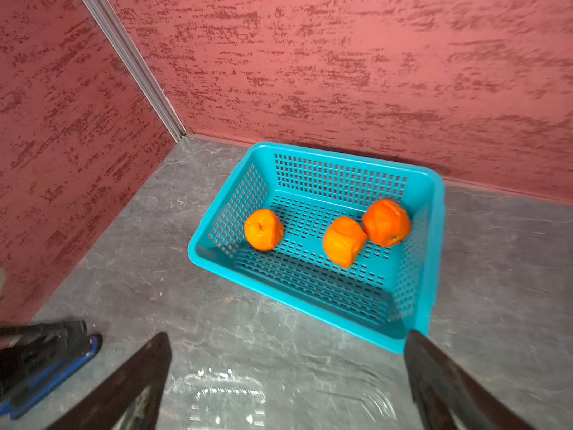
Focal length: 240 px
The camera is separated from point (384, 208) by 39.8 cm.
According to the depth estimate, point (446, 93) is 37.9 cm from the camera.
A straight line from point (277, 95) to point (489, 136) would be 39.4 cm long.
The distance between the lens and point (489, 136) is 40.2 cm.
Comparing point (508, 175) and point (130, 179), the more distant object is point (130, 179).
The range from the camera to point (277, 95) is 52.1 cm.
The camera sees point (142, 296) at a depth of 48.5 cm.
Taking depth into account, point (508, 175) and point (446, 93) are 20.0 cm apart.
